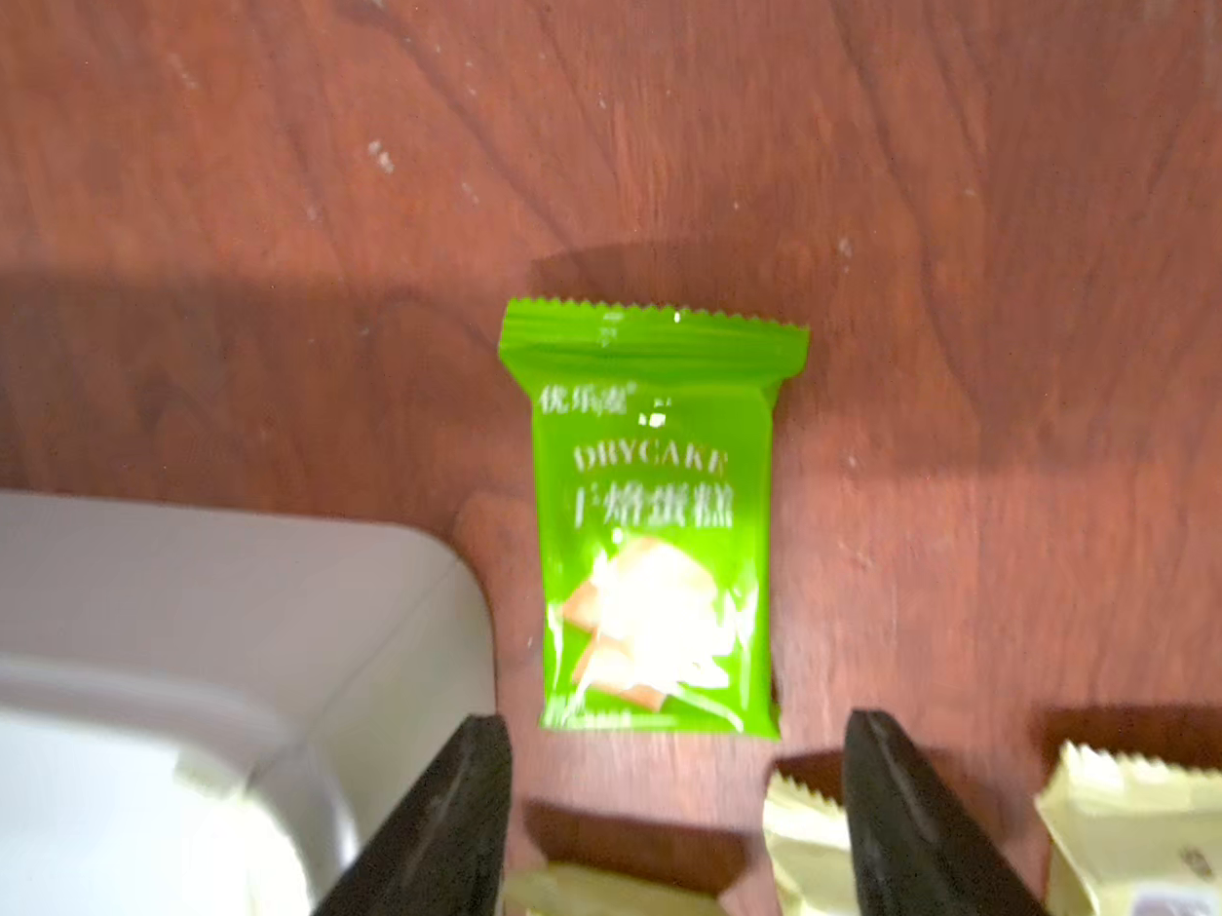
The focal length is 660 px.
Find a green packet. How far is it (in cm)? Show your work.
Position in the image: (653, 516)
Opposite edges: (624, 731), (656, 308)
Size in pixels = √((656 - 624)² + (731 - 308)²) = 424 px
Physical size ≈ 7.6 cm
Distance = focal length · physical size / size in pixels = 660 · 7.6 / 424 = 11.8 cm
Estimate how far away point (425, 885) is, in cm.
6.8
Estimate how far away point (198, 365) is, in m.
0.138
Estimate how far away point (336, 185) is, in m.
0.127
